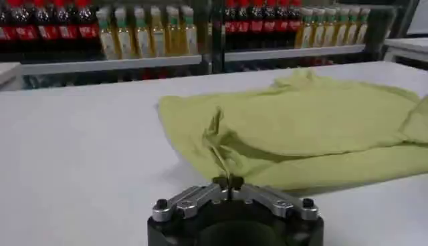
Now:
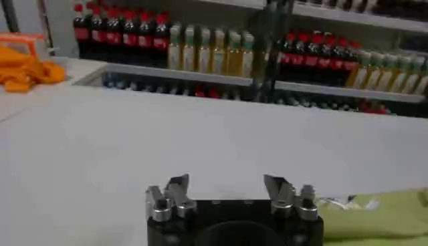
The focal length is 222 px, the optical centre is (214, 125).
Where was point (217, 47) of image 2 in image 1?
[155, 26]
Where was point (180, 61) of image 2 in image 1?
[118, 49]
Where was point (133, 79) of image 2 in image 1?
[69, 79]
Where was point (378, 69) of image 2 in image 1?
[321, 24]
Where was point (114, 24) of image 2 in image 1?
[23, 16]
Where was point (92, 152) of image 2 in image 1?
out of view
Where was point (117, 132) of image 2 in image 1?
[27, 141]
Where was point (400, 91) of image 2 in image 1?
[344, 44]
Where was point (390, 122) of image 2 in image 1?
[339, 72]
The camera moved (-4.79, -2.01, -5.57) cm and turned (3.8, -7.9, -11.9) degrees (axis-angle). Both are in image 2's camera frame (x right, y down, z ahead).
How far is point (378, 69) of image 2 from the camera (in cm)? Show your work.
Match in image 1: (321, 24)
Lens distortion: small
Corrected for the turn = (321, 24) rotated by (-3.8, 7.9, 11.9) degrees = (377, 62)
Parallax in y = 62 − 69 = -7 px, too small to triangulate
Depth by eye ≈ 114.2 cm
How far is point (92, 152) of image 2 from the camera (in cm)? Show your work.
Match in image 1: out of view, so can't triangulate
Depth by eye ≈ 35.0 cm
